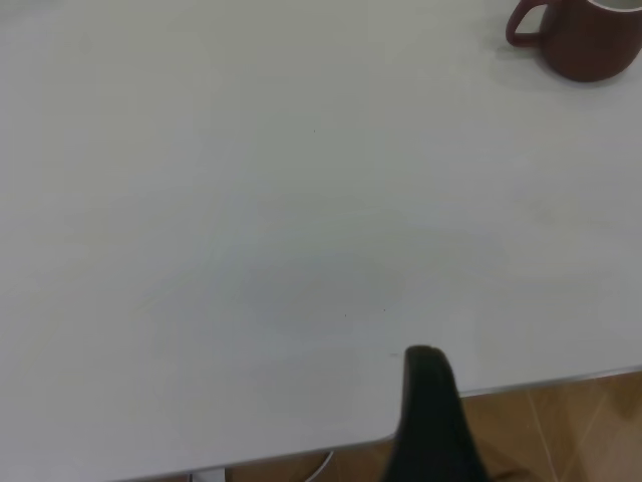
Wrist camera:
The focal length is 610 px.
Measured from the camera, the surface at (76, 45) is 617 mm away.
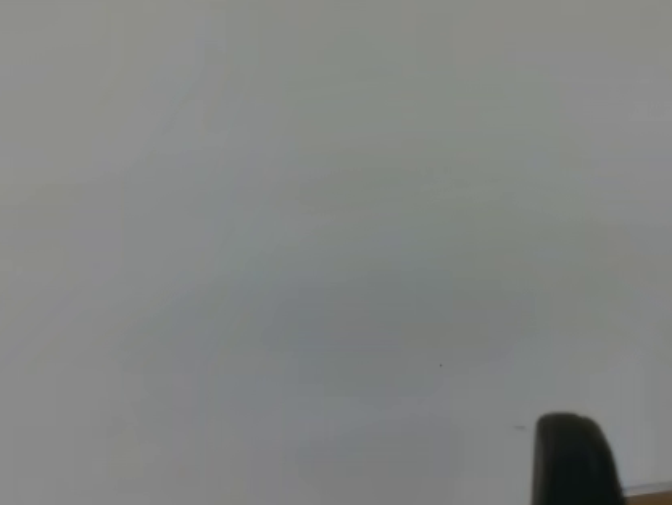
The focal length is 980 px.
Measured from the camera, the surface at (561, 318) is 496 mm away.
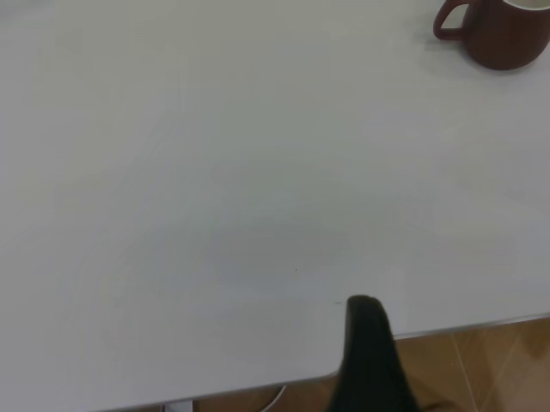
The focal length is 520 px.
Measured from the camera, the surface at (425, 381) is 1333 mm away.
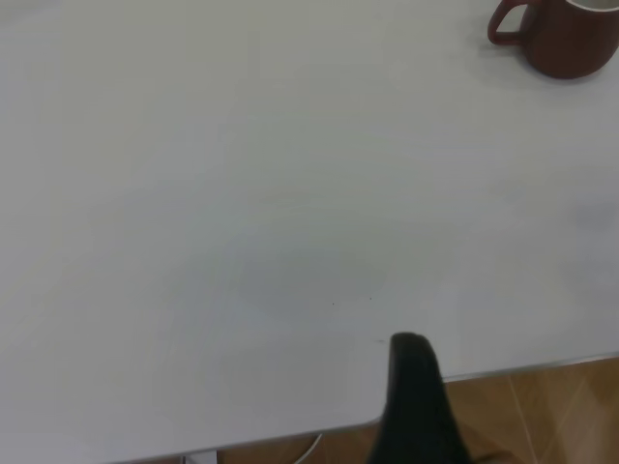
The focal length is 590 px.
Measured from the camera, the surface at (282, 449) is 1192 mm away.
